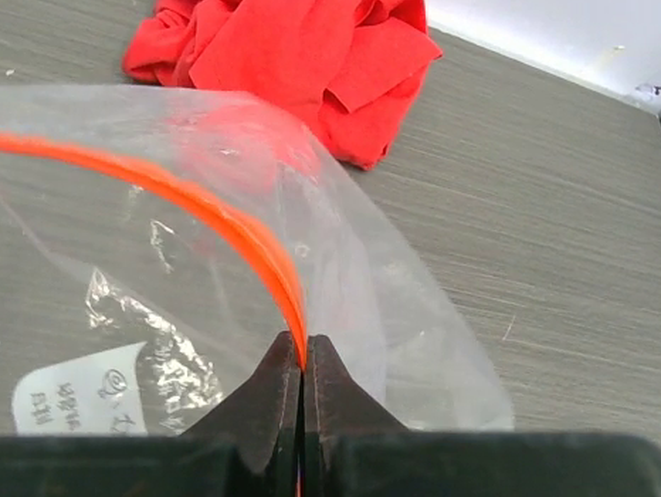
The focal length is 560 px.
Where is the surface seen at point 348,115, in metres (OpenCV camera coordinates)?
(0.012, -0.095, 0.408)

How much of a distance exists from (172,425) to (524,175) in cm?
38.5

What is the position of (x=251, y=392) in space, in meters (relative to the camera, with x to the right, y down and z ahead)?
(-0.014, 0.026, 0.099)

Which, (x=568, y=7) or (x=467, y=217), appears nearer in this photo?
(x=467, y=217)

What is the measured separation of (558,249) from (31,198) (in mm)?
418

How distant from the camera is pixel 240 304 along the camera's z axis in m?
0.338

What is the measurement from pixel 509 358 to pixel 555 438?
414 mm

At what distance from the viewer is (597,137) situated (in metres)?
0.598

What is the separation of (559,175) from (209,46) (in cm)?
35.7

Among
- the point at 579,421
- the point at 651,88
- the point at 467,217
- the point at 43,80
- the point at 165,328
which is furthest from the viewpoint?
the point at 651,88

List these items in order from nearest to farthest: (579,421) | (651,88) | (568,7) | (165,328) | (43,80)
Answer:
(165,328)
(43,80)
(579,421)
(568,7)
(651,88)

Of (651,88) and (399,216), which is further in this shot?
(651,88)

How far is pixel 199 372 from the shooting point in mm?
325

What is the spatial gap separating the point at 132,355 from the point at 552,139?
450 mm

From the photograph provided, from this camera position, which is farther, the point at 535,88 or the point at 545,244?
the point at 535,88

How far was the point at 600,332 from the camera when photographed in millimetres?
471

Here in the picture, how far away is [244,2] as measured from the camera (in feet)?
1.146

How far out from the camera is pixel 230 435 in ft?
0.264

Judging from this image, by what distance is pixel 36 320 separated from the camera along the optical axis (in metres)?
0.312

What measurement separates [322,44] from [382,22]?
58mm

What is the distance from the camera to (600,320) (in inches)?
18.82

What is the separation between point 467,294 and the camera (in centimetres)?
43.6

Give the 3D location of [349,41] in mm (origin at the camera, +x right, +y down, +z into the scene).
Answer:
(13, -140, 386)
